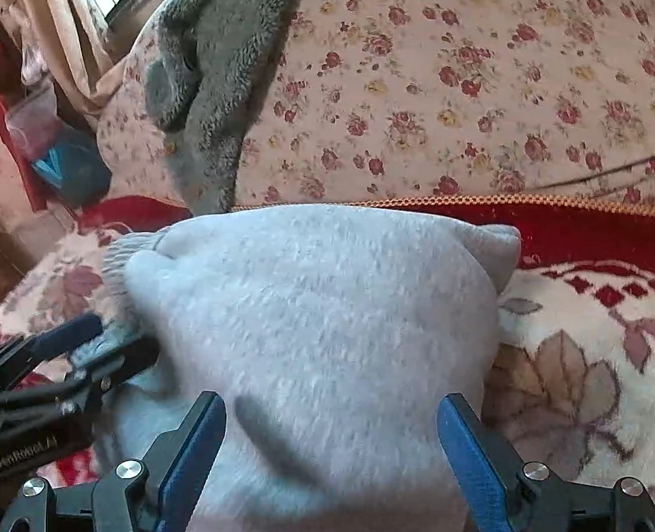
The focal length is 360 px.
<question>If I'm looking through this camera, how far away is point x=517, y=442 in inches?</question>
<answer>6.6</answer>
<question>What's the distance between point x=278, y=309 and the pale grey pants at x=312, y=367 in inches?</question>
<answer>1.1</answer>
<question>Looking at this photo, would you say the pale grey pants at x=312, y=367 is nearer to the camera than the dark grey fuzzy garment at x=230, y=45? Write 1 for yes and 0 for no.</question>
<answer>1</answer>
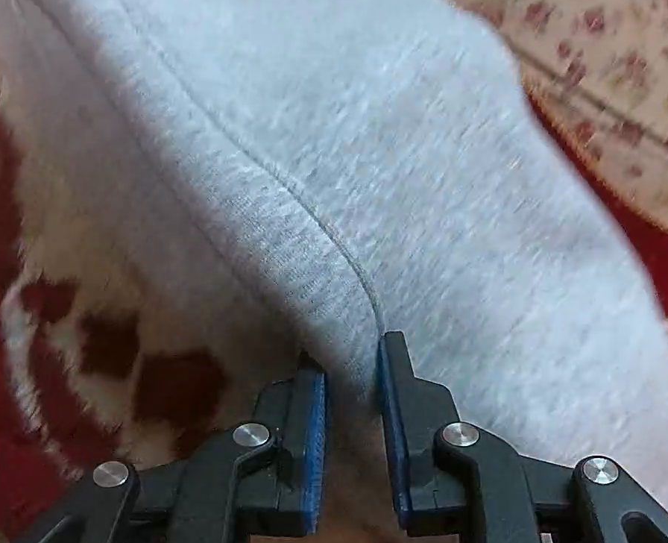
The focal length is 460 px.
<question>If I'm looking through this camera, how far away is point x=560, y=496 in inches?</question>
<answer>2.6</answer>
<question>What's the distance between point x=548, y=254 and point x=105, y=224 in inches?</question>
<answer>6.9</answer>
<question>Looking at this photo, would you say point x=437, y=479 is nearer to the camera than point x=194, y=344? Write 1 for yes and 0 for no.</question>
<answer>1</answer>
